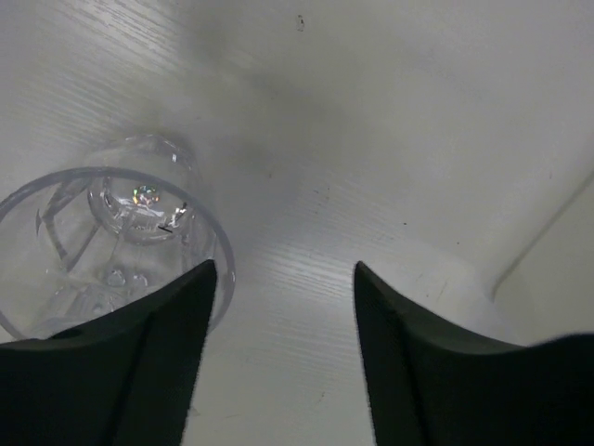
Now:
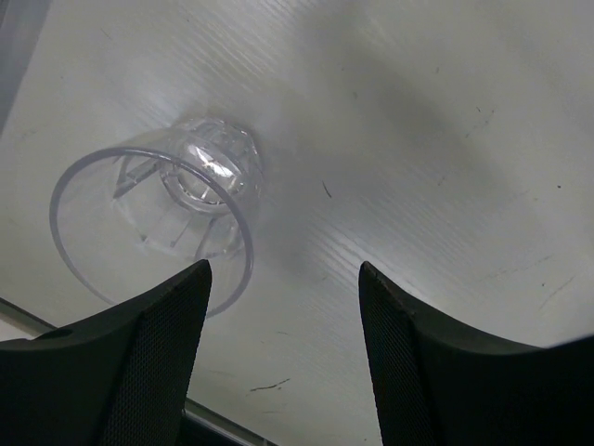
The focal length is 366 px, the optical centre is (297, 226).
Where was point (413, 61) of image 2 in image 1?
[247, 174]
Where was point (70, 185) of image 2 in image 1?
out of view
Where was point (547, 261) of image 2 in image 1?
[423, 277]
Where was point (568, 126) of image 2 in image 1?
[391, 180]
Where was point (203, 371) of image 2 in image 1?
out of view
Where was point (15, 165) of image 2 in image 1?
out of view
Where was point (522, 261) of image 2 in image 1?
[404, 284]
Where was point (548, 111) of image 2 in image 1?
[372, 174]
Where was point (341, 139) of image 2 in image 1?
[213, 250]
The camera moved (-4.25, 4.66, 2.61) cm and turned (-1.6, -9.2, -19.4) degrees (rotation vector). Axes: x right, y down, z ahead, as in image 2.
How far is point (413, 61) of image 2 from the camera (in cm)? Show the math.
In image 1: (247, 174)
Lens distortion: small
Without the rotation = (247, 174) rotated by (1.6, 9.2, 19.4) degrees = (327, 160)
Disparity in y = 160 - 61 = 99 px
Pixels from centre = 160 - 226 = -66 px
Depth = (focal length * move down - pixels from centre * move ahead) / disparity = (366 * 4.66 - (-66) * 2.61) / 99 = (1705.56 - (-172.26)) / 99 = 1877.82 / 99 = 19.0 cm
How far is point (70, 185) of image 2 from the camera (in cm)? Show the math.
In image 1: out of view, so can't triangulate
Depth: about 23.9 cm
